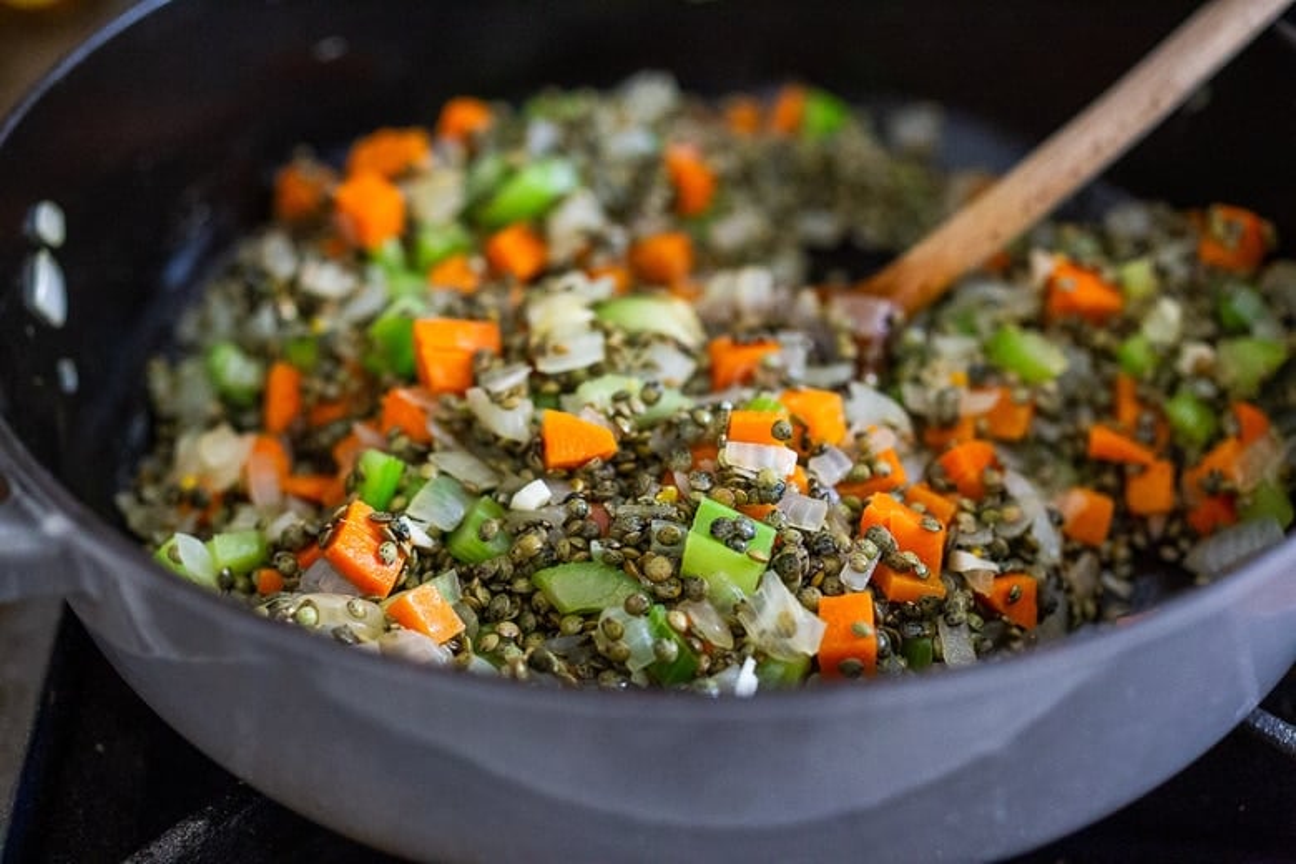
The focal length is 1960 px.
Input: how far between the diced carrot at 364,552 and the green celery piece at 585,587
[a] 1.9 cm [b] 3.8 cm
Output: b
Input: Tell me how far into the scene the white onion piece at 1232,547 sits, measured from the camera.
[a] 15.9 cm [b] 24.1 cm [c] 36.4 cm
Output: c
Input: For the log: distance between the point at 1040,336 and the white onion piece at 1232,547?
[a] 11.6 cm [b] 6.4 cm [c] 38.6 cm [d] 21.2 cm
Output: b
